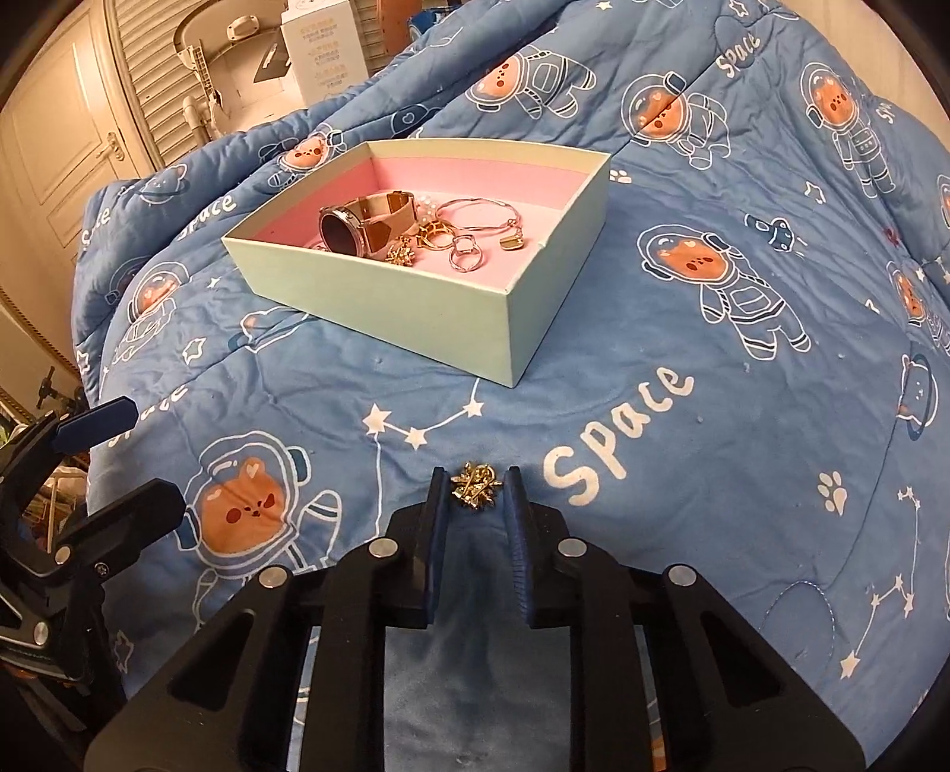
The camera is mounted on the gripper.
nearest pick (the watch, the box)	The box
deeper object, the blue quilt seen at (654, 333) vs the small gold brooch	The blue quilt
